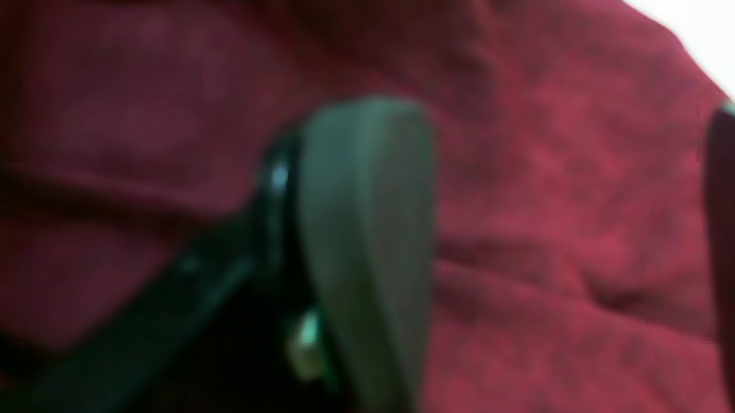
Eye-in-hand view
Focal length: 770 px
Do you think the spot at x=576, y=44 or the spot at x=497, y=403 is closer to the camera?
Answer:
The spot at x=497, y=403
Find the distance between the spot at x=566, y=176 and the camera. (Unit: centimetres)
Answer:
17.8 cm
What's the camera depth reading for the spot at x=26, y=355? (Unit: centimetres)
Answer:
18.1 cm
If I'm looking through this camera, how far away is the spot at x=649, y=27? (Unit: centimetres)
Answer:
18.3 cm
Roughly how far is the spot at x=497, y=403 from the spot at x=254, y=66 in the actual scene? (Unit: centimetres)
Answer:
9.1 cm
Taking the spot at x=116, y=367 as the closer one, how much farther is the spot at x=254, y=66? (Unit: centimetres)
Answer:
10.9 cm
